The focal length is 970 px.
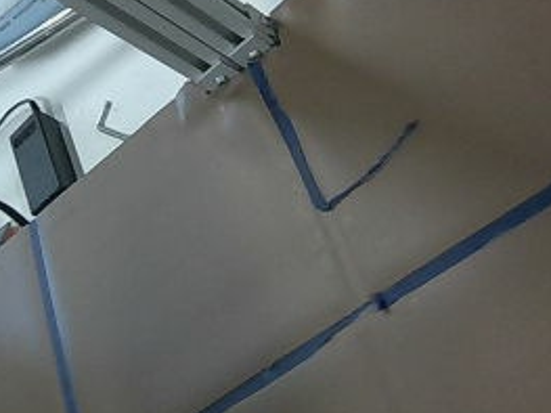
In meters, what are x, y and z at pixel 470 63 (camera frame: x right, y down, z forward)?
(0.114, -0.085, 0.595)

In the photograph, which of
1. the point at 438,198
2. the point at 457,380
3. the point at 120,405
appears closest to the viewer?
the point at 457,380

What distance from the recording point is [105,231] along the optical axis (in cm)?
74.3

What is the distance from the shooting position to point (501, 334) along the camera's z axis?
0.536 m

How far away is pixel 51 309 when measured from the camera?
0.754 m

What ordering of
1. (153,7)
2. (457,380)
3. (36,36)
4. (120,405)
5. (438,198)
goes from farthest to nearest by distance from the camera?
(36,36) > (120,405) > (153,7) > (438,198) > (457,380)

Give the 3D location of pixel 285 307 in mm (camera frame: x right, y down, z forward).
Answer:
(6, 63, 622)

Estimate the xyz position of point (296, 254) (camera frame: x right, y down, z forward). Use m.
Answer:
(0.013, 0.030, 0.629)

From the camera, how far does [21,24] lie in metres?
0.979

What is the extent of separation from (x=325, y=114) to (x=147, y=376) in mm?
216

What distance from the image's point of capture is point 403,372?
1.844 feet

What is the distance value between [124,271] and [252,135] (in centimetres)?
14.2

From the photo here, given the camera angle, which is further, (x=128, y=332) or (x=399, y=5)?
(x=128, y=332)

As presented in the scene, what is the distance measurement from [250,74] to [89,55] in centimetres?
30.3

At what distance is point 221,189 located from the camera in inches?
26.91

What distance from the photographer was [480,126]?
1.901ft

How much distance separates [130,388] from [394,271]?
0.213m

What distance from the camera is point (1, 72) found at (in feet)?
3.396

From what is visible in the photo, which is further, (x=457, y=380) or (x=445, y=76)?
(x=445, y=76)

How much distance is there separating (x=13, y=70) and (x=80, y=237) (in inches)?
13.37

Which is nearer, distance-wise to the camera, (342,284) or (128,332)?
(342,284)

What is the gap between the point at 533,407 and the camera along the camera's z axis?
51.5 cm

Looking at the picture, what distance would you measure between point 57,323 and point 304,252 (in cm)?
23.0
